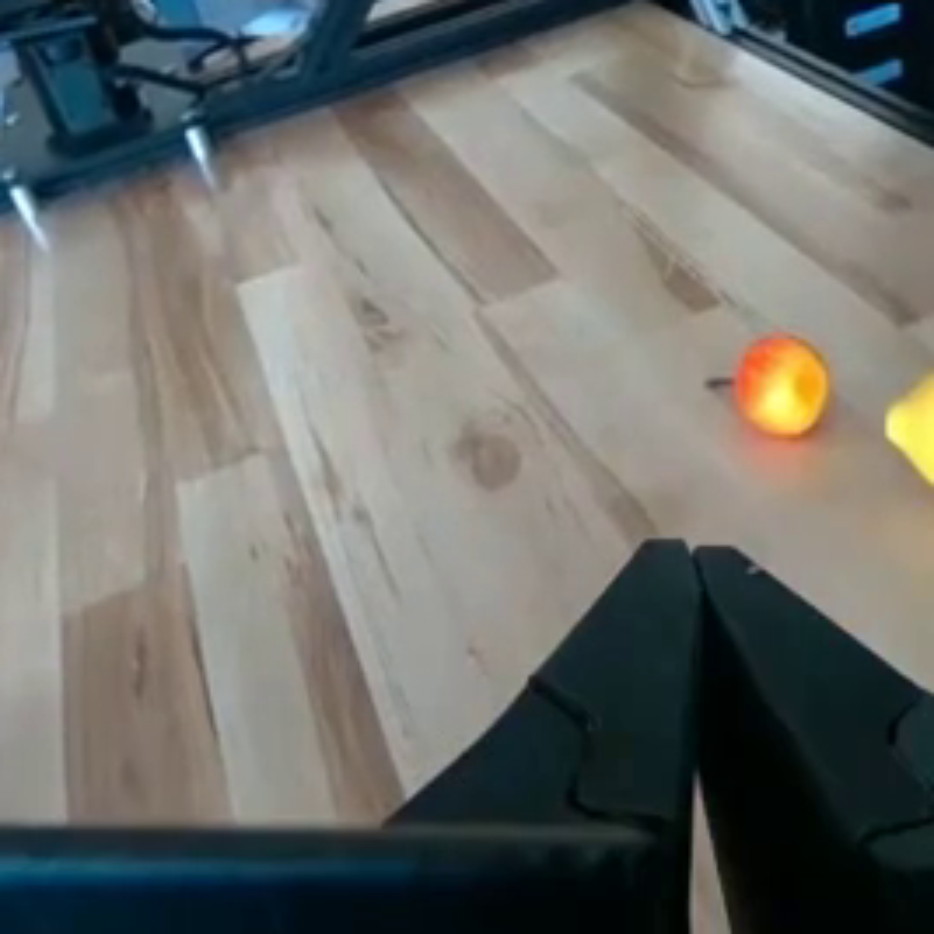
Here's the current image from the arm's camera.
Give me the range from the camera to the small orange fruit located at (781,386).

About 370 millimeters

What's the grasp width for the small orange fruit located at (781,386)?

About 31 millimeters

